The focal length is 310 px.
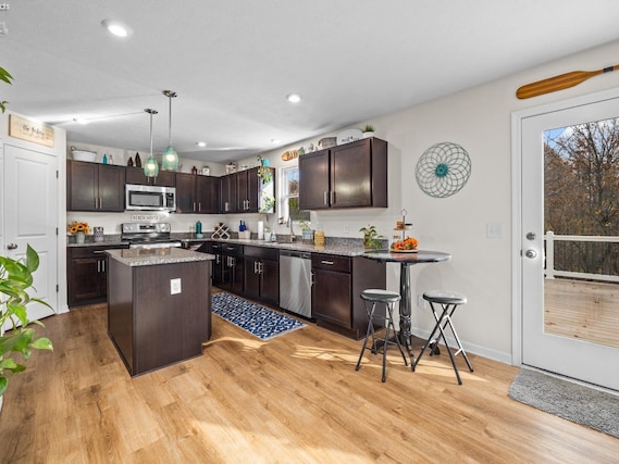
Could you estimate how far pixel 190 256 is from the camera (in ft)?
9.07

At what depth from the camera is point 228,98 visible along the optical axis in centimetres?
318

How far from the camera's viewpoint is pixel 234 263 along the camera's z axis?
4.99m

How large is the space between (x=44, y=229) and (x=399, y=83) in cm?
452

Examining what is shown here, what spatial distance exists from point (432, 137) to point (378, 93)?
2.36 ft

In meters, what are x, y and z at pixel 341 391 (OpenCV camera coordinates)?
(0.23, 1.15, 2.23)

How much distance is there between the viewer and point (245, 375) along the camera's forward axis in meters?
2.47

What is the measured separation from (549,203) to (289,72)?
2.38 m

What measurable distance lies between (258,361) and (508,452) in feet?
6.07

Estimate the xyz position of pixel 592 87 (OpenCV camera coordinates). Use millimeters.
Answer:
(2090, -1068, 2246)

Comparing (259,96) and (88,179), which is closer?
(259,96)

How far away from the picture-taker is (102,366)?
103 inches

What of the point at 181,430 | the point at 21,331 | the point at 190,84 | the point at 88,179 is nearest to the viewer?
the point at 21,331

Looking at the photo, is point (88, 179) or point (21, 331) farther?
point (88, 179)

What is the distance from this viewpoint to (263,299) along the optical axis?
14.6ft

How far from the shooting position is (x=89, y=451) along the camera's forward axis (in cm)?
168

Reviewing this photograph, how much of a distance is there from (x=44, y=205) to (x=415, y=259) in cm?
448

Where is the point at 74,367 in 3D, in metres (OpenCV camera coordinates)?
(-1.94, 1.12, 2.61)

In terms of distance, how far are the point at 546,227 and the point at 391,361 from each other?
169cm

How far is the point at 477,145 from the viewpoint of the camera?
2.84 meters

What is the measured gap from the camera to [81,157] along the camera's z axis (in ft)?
15.2

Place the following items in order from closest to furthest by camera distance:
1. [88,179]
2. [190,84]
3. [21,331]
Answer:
1. [21,331]
2. [190,84]
3. [88,179]

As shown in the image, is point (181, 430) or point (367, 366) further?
point (367, 366)
